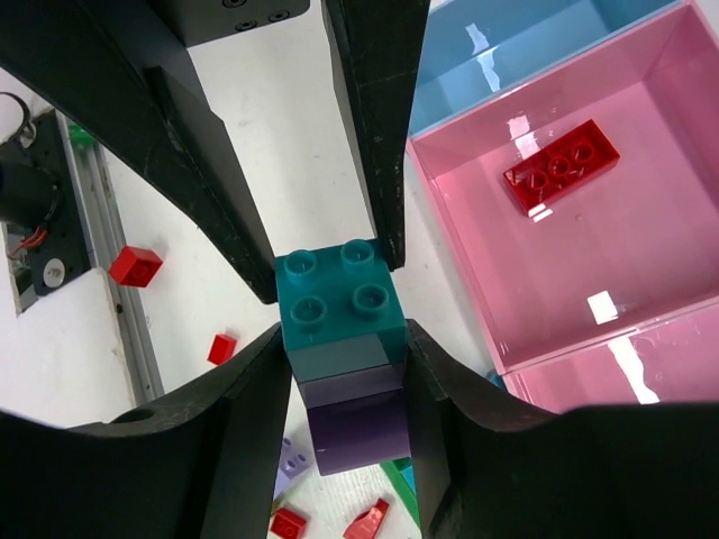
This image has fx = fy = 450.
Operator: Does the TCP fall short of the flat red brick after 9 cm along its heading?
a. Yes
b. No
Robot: a
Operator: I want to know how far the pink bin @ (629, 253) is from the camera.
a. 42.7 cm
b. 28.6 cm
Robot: b
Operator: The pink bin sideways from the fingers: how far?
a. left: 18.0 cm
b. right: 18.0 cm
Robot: b
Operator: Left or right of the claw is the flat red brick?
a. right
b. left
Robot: a
